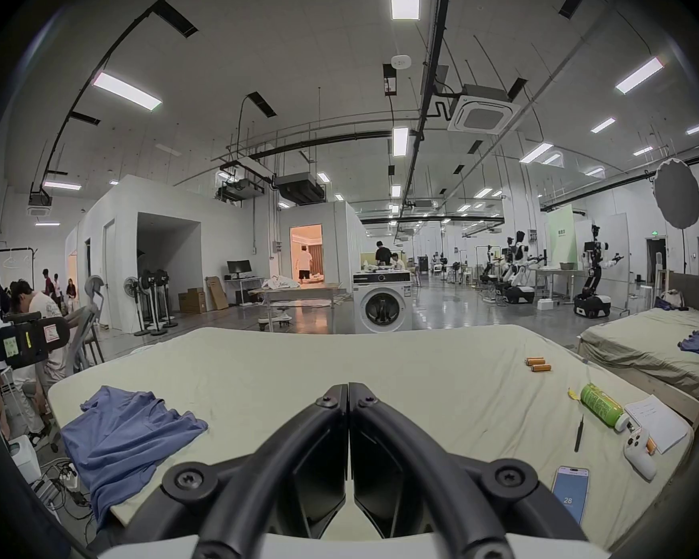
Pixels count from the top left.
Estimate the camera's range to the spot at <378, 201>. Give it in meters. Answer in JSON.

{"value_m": 8.922}

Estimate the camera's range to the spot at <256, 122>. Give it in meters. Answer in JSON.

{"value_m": 5.337}

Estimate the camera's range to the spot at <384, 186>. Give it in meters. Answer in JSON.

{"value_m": 8.874}

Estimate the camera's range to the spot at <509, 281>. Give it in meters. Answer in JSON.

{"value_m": 4.310}

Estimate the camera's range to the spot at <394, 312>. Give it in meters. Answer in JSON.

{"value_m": 2.358}

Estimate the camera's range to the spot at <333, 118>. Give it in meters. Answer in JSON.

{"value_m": 5.495}

